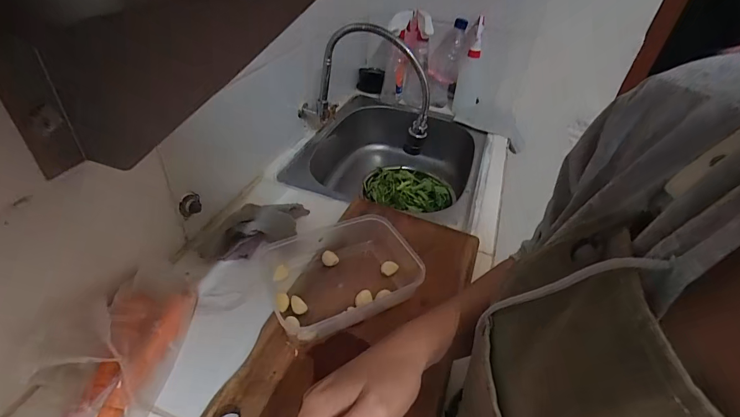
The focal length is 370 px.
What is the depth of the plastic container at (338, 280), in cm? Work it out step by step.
Opposite edges: (273, 312), (419, 257)
Physical size ≈ 21.2 cm
Size in pixels = √((419 − 273)² + (312 − 257)²) = 156 px
Distance = focal length × physical size ÷ size in pixels = 370 × 21.2 ÷ 156 = 50.3 cm
